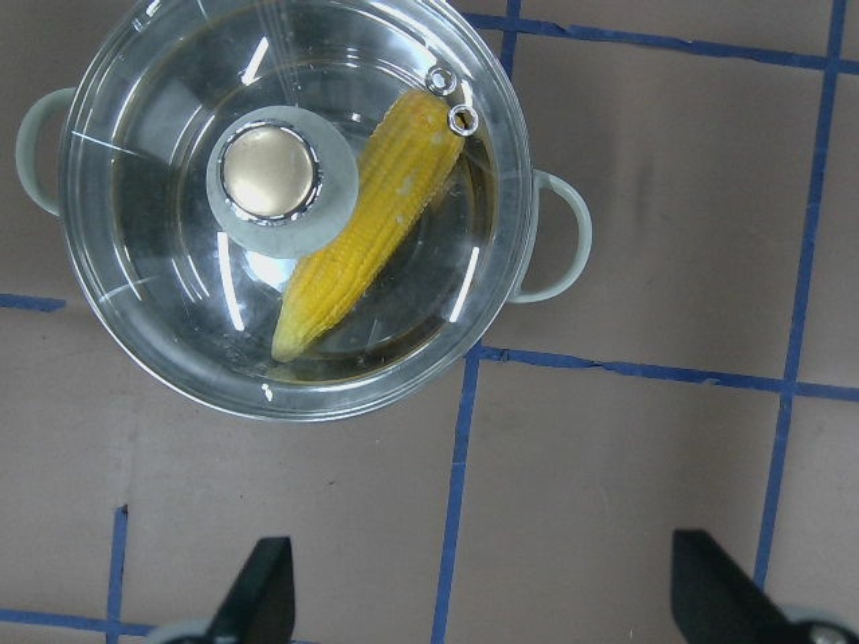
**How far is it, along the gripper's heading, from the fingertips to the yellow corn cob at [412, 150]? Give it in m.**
Around 0.214 m.

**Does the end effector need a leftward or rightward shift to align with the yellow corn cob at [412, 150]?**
Left.

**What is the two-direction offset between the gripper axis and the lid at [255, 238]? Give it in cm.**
Left by 9.3 cm, up by 8.2 cm.

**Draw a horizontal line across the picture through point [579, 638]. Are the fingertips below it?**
No.

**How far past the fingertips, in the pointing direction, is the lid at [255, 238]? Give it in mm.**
Around 133 mm.

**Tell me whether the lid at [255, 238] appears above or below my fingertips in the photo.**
Above.

